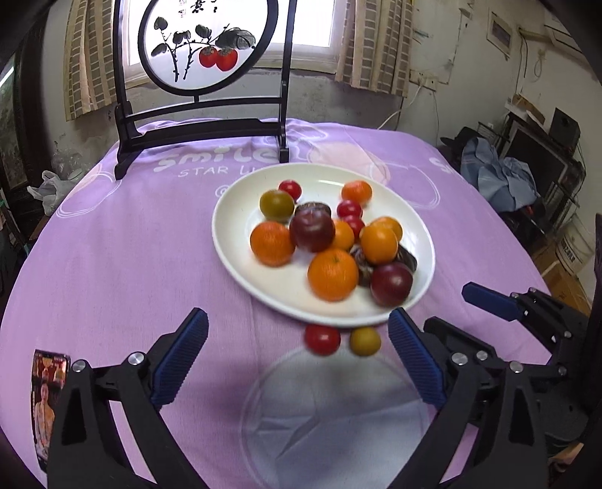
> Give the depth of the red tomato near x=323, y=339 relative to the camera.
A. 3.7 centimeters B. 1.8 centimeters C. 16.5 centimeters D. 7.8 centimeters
C
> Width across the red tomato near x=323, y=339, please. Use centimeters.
2.9 centimeters.
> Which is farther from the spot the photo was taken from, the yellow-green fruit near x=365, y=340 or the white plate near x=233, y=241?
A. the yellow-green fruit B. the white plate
B
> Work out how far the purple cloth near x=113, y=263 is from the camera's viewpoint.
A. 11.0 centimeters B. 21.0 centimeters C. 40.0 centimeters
B
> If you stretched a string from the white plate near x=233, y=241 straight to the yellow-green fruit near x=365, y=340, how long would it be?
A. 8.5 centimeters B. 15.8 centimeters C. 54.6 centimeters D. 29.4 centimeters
B
